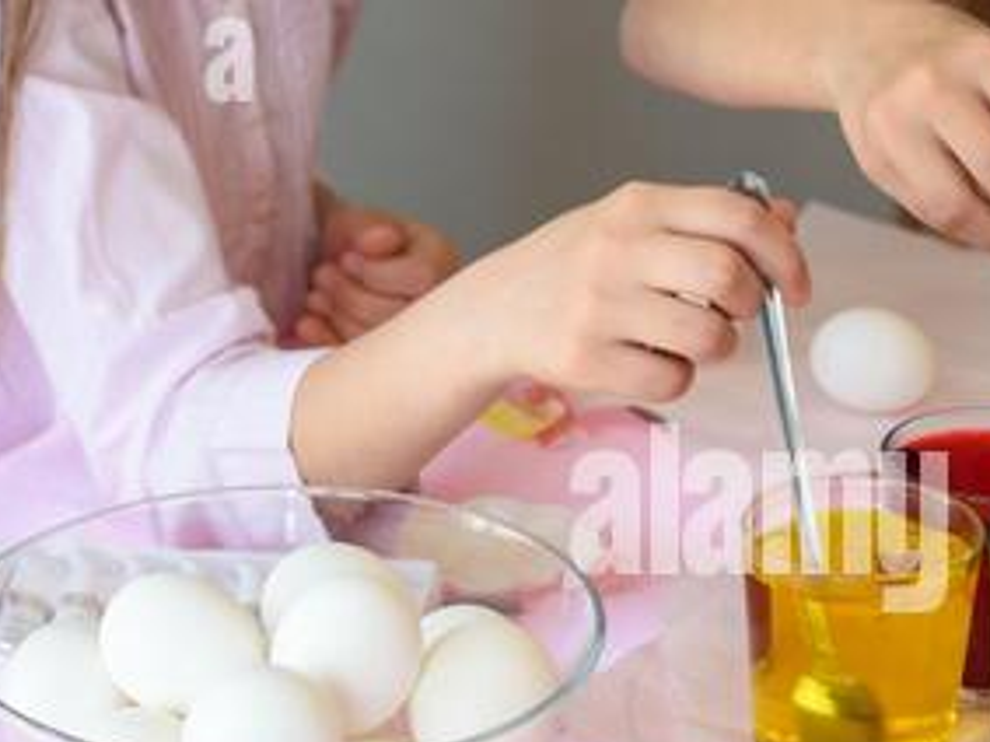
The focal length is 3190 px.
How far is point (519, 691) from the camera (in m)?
0.948
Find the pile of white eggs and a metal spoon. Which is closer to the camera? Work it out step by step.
Pile of white eggs: pixel (285, 726), depth ~ 91.0 cm
Metal spoon: pixel (830, 684), depth ~ 102.6 cm
Depths: 91.0 < 102.6
Answer: pile of white eggs
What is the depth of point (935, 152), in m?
1.115
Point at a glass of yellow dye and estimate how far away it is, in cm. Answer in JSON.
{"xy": [858, 631], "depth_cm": 101.6}
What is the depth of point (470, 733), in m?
0.941
